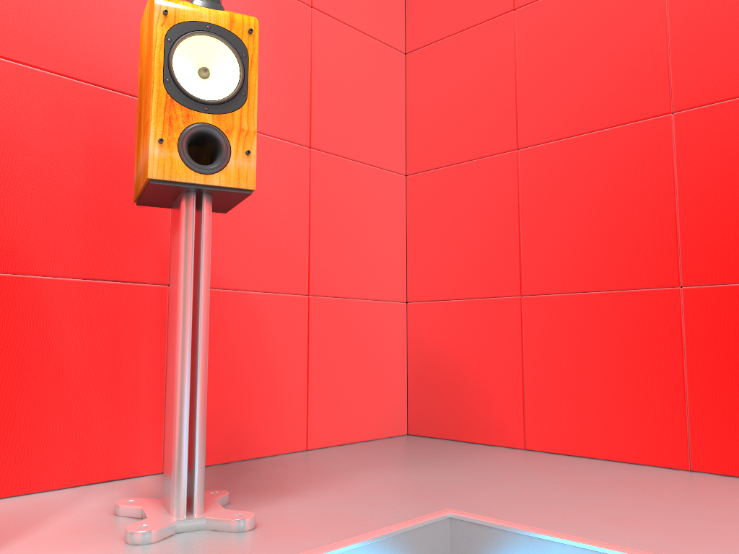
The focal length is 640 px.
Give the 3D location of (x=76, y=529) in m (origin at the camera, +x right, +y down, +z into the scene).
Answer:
(-0.54, 0.47, 1.18)

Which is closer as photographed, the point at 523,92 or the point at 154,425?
the point at 154,425

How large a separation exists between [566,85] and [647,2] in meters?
0.32

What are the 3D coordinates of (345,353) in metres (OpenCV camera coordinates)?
(-0.08, 0.26, 2.21)

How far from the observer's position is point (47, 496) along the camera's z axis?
144cm

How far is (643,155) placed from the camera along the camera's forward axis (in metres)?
1.88

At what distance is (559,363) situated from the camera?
6.60 feet

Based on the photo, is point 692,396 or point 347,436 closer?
point 692,396

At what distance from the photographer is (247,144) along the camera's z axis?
1.26 metres

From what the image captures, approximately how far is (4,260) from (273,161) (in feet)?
2.79

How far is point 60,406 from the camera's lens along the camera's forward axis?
1.52m

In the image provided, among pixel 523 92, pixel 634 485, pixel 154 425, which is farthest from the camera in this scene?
pixel 523 92

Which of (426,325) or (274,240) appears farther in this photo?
(426,325)

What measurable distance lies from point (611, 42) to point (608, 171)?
40cm

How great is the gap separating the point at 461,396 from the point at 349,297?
527mm

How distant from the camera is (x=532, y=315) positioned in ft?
6.85

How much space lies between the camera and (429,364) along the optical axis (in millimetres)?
2368

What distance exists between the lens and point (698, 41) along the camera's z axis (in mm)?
1798

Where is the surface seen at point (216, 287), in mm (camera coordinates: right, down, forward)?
(-443, 30, 1856)

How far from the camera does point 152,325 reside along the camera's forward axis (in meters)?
1.70

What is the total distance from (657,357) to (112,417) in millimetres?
1479

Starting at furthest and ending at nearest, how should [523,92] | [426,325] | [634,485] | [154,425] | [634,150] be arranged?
[426,325] → [523,92] → [634,150] → [154,425] → [634,485]

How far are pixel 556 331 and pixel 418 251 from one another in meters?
0.64
